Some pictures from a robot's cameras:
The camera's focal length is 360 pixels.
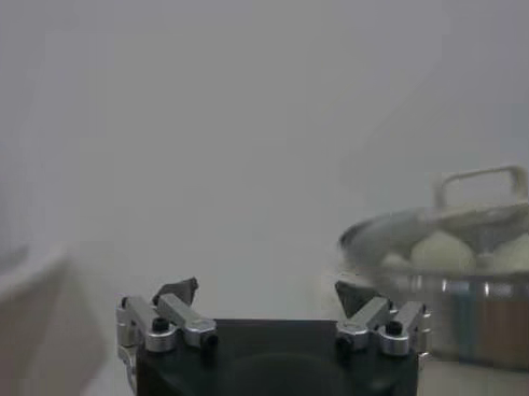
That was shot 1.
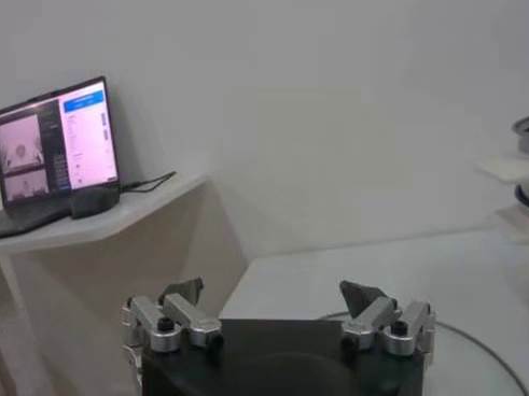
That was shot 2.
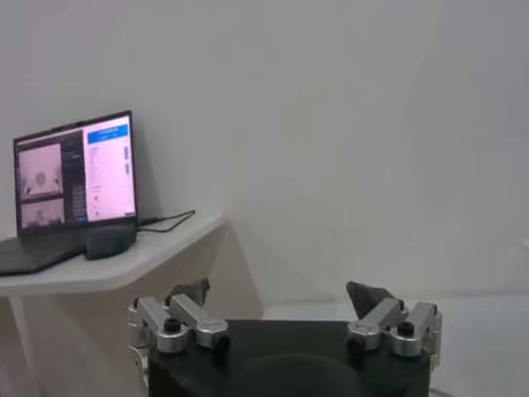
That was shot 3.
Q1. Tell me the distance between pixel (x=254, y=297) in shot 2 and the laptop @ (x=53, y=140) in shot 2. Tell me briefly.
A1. I get 60.6cm.

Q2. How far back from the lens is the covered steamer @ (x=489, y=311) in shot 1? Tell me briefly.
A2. Looks like 23.9cm.

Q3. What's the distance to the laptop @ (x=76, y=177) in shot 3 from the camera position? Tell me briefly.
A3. It's roughly 82.4cm from the lens.

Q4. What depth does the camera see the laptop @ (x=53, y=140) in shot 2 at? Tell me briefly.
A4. I'd say 82.4cm.

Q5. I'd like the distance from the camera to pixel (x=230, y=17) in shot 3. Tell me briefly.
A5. Estimated at 69.5cm.

